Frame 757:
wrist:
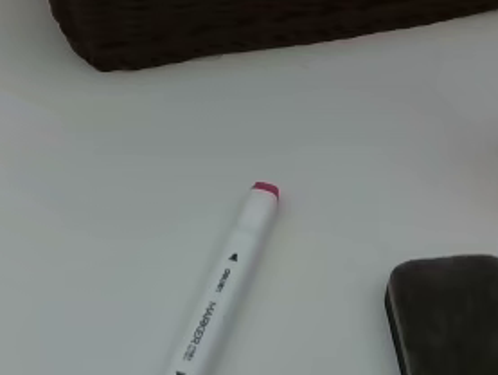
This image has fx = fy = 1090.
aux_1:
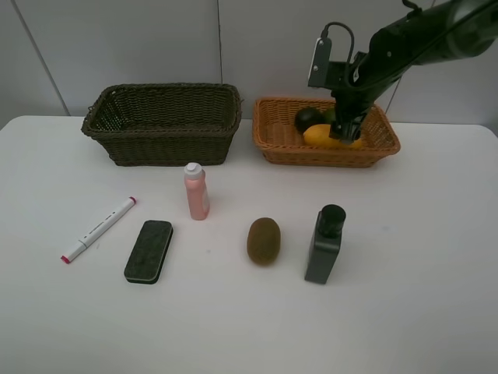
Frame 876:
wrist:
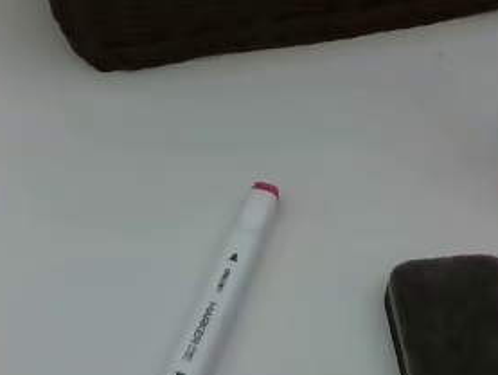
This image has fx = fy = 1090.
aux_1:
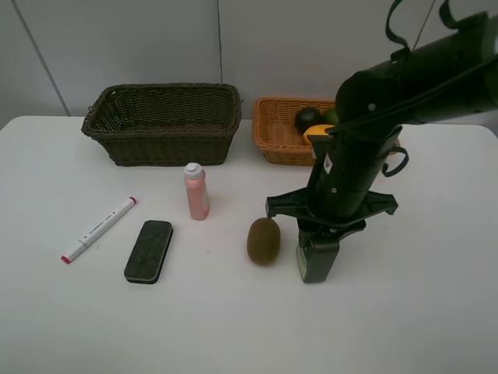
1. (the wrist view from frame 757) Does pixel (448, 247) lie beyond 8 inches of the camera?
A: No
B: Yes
B
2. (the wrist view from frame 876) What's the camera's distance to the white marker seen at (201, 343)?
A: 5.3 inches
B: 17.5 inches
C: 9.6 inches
B
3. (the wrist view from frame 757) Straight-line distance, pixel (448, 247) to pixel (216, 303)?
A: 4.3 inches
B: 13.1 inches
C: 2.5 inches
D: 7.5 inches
A
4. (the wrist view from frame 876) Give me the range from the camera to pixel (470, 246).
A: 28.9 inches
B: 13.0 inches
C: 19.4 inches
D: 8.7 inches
C
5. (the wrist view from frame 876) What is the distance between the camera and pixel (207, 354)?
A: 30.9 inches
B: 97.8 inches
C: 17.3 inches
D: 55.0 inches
C
